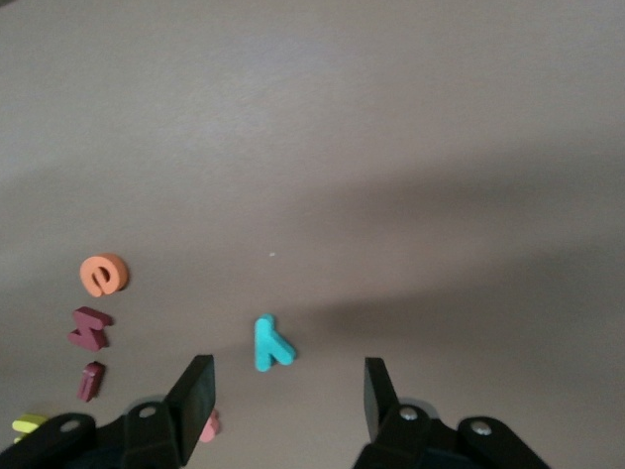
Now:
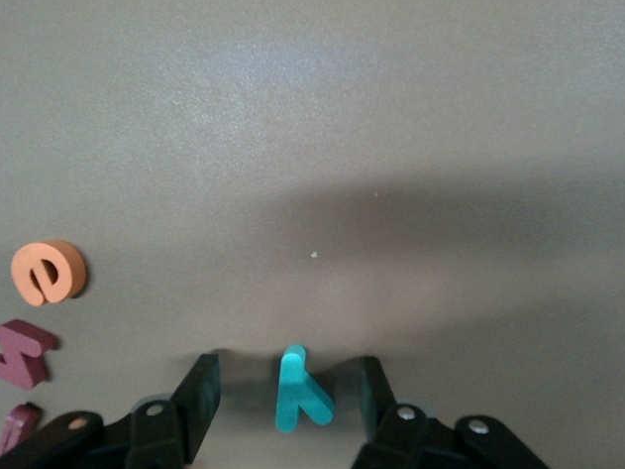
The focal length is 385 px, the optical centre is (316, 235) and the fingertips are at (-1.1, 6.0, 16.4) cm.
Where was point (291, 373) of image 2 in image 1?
[263, 333]
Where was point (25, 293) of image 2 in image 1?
[89, 289]
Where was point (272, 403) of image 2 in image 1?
[252, 351]
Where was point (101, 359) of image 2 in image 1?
[141, 330]
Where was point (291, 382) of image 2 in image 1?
[263, 339]
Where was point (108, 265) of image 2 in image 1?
[142, 266]
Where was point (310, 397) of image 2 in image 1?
[277, 347]
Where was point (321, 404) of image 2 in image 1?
[285, 351]
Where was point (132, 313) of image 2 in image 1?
[159, 299]
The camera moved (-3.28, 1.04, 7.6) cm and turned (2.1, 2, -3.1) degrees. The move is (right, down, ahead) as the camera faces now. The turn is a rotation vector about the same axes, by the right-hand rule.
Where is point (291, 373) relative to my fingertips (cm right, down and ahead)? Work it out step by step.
Same point in image 1: (263, 333)
Lens distortion: small
Corrected for the turn = (263, 333) rotated by (-2.1, -2, 3.1) degrees = (243, 345)
Shift in x = 243 - 291 = -48 px
Pixels from centre = 243 - 316 = -73 px
Depth = (focal length × move right - pixels from centre × move ahead) / shift = (385 × (-3.28) - (-73) × 7.6) / (-48) = (-1262.8 - (-554.8)) / (-48) = -708 / (-48) = 14.8 cm
Right of the camera = (x - centre x) × depth / focal length = (291 - 316) × 14.8 / 385 = -1.0 cm
Down from the camera = (y - centre y) × depth / focal length = (373 - 235) × 14.8 / 385 = 5.3 cm
From the fingertips = (right, down, depth) - fingertips = (-1.0, 5.3, 14.8) - (-1.1, 6.0, 16.4) = (0.1, -0.7, -1.6) cm
If I closed now, would that point be between the fingertips? yes
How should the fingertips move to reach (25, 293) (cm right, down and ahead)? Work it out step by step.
Same point in image 1: (89, 289)
Lens distortion: small
Corrected for the turn = (89, 289) rotated by (-2.1, -2, 3.1) degrees = (66, 292)
Shift in x = 66 - 25 = 41 px
Pixels from centre = 66 - 316 = -250 px
Depth = (focal length × move right - pixels from centre × move ahead) / shift = (385 × (-3.28) - (-250) × 7.6) / 41 = (-1262.8 - (-1900)) / 41 = 637.2 / 41 = 15.5 cm
Right of the camera ≈ -11.9 cm
Down from the camera ≈ 2.4 cm
From the fingertips = (right, down, depth) - fingertips = (-11.9, 2.4, 15.5) - (-1.1, 6.0, 16.4) = (-10.8, -3.6, -0.9) cm
If I closed now, would that point be between the fingertips? no
